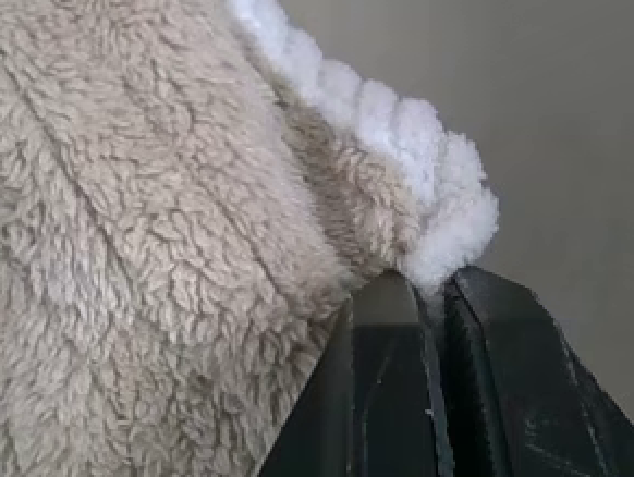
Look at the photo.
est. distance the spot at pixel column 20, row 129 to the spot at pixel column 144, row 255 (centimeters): 2.2
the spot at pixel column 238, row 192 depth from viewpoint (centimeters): 10.2
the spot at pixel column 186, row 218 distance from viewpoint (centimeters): 10.0
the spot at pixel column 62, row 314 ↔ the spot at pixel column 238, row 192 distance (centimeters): 2.4
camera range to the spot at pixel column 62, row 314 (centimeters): 9.8
